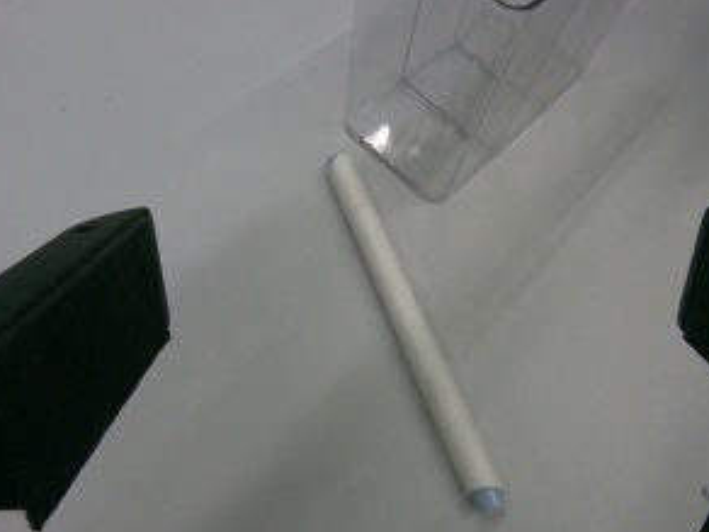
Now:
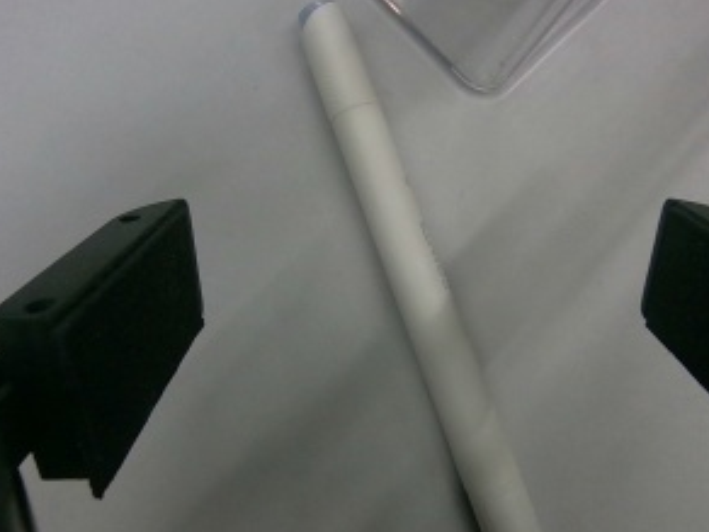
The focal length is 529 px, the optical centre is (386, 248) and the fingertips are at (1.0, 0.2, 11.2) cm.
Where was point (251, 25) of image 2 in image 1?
[298, 168]
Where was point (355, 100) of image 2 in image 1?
[360, 202]
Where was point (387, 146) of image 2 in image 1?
[379, 226]
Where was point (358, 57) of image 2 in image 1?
[361, 181]
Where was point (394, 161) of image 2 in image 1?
[384, 234]
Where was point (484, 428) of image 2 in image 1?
[446, 386]
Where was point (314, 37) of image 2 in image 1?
[336, 171]
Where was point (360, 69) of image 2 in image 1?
[363, 186]
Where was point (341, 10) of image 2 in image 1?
[351, 157]
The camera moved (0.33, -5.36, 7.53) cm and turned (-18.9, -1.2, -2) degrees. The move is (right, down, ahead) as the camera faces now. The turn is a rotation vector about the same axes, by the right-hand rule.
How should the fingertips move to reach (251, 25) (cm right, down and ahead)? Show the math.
Match in image 1: (298, 168)
Lens distortion: small
With the camera's turn undone = (298, 168) rotated by (18.9, 1.2, 2) degrees = (306, -30)
Shift in x = 306 − 251 = 55 px
Pixels from centre = 306 − 386 = -80 px
Depth = (focal length × move right − pixels from centre × move ahead) ÷ shift = (529 × 0.33 − (-80) × 7.53) ÷ 55 = (174.57 − (-602.4)) ÷ 55 = 776.97 ÷ 55 = 14.1 cm
Right of the camera = (x − centre x) × depth ÷ focal length = (251 − 386) × 14.1 ÷ 529 = -3.6 cm
Down from the camera = (y − centre y) × depth ÷ focal length = (25 − 248) × 14.1 ÷ 529 = -5.9 cm
From the fingertips = (right, down, depth) − fingertips = (-3.6, -5.9, 14.1) − (1.0, 0.2, 11.2) = (-4.6, -6.1, 2.9) cm
Between the fingers? no
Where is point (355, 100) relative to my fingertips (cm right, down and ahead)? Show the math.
Match in image 1: (360, 202)
Lens distortion: small
With the camera's turn undone = (360, 202) rotated by (18.9, 1.2, 2) degrees = (374, 13)
Shift in y = 13 − 100 = -87 px
Pixels from centre = 13 − 248 = -235 px
Depth = (focal length × move down − pixels from centre × move ahead) ÷ shift = (529 × (-5.36) − (-235) × 7.53) ÷ (-87) = (-2835.44 − (-1769.55)) ÷ (-87) = -1065.89 ÷ (-87) = 12.3 cm
Right of the camera = (x − centre x) × depth ÷ focal length = (355 − 386) × 12.3 ÷ 529 = -0.7 cm
Down from the camera = (y − centre y) × depth ÷ focal length = (100 − 248) × 12.3 ÷ 529 = -3.4 cm
From the fingertips = (right, down, depth) − fingertips = (-0.7, -3.4, 12.3) − (1.0, 0.2, 11.2) = (-1.7, -3.6, 1.1) cm
Between the fingers? no
